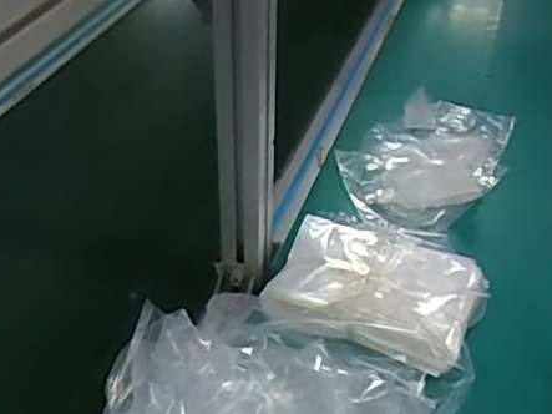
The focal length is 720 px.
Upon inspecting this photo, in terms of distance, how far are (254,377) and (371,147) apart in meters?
0.427

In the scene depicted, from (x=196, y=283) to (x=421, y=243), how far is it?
0.782 ft

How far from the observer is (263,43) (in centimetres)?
58.7

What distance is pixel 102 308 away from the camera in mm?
754

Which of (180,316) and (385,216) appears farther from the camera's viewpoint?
(385,216)

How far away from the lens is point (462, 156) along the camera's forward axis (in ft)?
2.887

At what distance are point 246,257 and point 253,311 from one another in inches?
3.69

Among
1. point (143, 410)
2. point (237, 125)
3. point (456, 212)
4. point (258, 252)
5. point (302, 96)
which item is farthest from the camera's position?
point (302, 96)

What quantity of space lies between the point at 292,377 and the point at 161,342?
114 millimetres

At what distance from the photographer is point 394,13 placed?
132.2 centimetres

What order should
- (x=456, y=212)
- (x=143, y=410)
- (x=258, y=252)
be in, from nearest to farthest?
(x=143, y=410) → (x=258, y=252) → (x=456, y=212)

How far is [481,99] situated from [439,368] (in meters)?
1.842

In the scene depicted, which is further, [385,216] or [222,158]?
[385,216]

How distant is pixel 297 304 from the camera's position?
67.1cm

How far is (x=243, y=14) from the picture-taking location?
1.855ft

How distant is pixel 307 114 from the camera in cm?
158.4

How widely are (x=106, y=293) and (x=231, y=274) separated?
0.137 metres

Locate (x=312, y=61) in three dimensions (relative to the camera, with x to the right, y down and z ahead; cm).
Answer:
(7.5, -30.0, 148.8)

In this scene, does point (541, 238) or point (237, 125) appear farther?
point (541, 238)

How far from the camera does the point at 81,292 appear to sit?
762 mm

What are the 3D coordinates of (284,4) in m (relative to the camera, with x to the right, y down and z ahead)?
(0.018, -0.406, 1.445)

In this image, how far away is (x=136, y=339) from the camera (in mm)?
597

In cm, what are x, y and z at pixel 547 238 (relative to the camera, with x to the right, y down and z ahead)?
(32.8, 3.8, 86.8)
